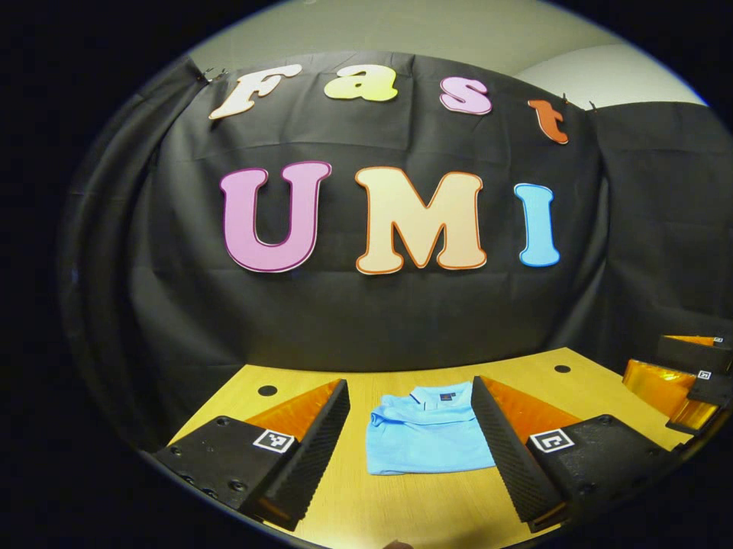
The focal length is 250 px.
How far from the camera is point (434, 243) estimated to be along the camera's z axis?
571 millimetres

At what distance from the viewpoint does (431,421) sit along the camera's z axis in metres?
0.382

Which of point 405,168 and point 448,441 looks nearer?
point 448,441

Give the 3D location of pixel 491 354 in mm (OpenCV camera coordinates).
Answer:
(352, 266, 605)

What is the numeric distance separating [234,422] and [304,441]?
0.031 m

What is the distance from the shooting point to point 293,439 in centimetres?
7.0

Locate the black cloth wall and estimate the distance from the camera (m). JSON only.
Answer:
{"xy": [398, 320], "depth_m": 0.595}

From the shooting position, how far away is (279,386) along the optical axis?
53.3 cm

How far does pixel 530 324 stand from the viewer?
59.2 centimetres

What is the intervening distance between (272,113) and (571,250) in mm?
1072

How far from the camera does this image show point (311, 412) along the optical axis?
0.323 ft

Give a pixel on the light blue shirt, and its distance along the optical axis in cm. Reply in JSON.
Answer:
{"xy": [425, 431], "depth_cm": 35.1}

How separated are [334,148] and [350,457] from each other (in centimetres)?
77.2

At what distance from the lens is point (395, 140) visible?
57.2 cm

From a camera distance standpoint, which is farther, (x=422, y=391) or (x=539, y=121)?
(x=539, y=121)

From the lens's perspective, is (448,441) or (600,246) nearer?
(448,441)

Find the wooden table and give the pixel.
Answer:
(414,503)

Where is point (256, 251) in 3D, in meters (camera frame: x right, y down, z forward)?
(-0.277, -0.065, 0.568)

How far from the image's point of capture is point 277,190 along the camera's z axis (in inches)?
22.13

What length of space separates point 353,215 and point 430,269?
0.239 m
